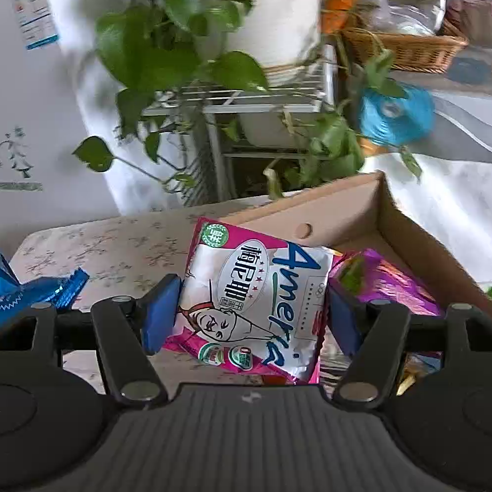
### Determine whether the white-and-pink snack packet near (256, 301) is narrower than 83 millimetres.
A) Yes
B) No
A

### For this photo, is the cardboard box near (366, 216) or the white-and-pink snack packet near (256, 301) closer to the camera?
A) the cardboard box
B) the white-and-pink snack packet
B

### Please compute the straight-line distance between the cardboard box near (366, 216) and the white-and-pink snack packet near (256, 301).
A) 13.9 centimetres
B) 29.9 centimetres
B

